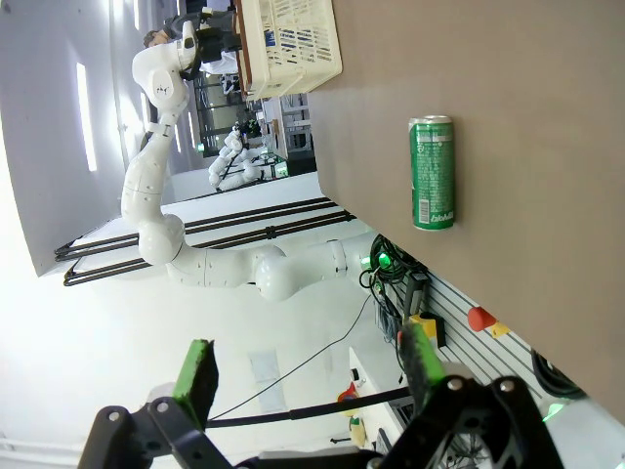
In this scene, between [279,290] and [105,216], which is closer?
[279,290]

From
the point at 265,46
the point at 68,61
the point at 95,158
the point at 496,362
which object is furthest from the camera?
the point at 95,158

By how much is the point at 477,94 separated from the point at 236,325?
1981 mm

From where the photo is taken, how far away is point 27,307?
5.726ft

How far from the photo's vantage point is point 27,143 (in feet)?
5.699

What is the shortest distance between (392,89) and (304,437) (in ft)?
9.008

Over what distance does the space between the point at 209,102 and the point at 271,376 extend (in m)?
5.544

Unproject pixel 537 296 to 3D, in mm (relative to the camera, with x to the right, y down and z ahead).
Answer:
(223, 55, 296)

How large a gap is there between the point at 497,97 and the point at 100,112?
375.1 centimetres

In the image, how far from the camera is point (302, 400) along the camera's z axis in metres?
2.460

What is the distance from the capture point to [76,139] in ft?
8.128

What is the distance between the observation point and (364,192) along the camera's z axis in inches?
29.51

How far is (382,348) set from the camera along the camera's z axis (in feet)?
4.083

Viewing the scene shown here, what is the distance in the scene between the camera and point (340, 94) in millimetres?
771

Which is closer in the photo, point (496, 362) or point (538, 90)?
point (538, 90)

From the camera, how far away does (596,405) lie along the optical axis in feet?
1.011

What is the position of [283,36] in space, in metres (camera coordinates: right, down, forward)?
(-0.060, -0.432, 0.658)

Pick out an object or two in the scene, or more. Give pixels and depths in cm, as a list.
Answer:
- green can [433,174]: 39.4 cm
